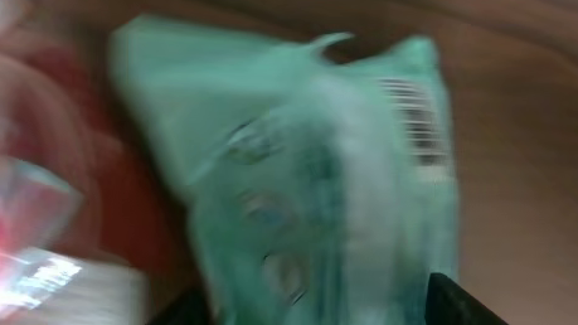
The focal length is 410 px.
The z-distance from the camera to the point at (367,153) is 0.10 m.
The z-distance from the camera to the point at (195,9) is 0.11 m.
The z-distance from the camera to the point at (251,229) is 0.10 m.
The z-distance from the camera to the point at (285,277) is 0.10 m.
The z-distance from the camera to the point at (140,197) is 0.11 m.
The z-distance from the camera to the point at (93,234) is 0.11 m.
